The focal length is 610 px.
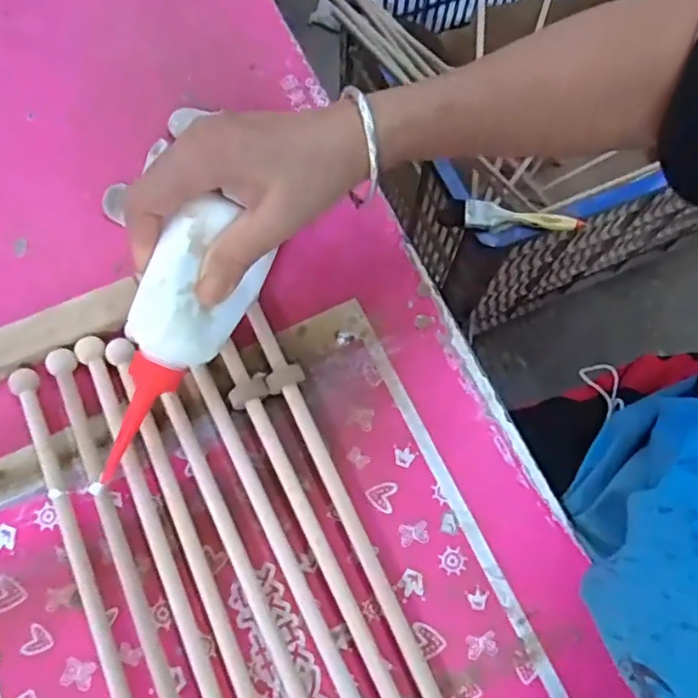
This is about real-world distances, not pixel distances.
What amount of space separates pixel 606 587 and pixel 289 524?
0.608ft

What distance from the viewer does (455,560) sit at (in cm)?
38.4

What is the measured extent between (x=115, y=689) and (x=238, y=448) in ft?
0.507

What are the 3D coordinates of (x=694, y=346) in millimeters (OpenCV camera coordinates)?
(609, -4, 1084)

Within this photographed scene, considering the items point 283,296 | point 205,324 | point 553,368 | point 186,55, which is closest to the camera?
point 205,324

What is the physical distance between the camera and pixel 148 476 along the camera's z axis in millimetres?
393

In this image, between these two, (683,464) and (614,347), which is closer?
(683,464)

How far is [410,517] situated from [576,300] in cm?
83.6

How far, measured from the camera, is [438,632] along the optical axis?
14.64 inches

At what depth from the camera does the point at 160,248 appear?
334 millimetres

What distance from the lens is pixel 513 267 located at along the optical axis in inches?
34.38

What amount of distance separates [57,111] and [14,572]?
339mm

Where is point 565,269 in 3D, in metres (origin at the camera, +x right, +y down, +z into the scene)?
(0.347, -0.127, 0.986)

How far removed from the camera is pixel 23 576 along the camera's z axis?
1.243 ft

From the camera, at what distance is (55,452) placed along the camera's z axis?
15.51 inches

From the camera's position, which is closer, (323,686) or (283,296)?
(323,686)

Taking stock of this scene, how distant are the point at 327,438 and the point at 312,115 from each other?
0.199 meters

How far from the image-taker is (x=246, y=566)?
1.249 ft

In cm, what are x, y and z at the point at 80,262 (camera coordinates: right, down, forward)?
(-19.4, -6.2, 44.4)

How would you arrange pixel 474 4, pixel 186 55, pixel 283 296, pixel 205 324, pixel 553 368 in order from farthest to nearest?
1. pixel 553 368
2. pixel 474 4
3. pixel 186 55
4. pixel 283 296
5. pixel 205 324

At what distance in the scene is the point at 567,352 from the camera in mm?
1105

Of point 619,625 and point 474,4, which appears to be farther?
point 474,4

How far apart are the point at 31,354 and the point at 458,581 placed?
312 millimetres
